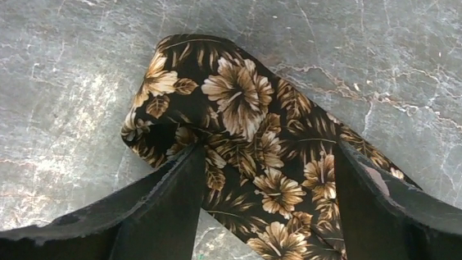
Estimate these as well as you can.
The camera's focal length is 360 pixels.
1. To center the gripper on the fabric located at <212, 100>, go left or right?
Left, judging by the image.
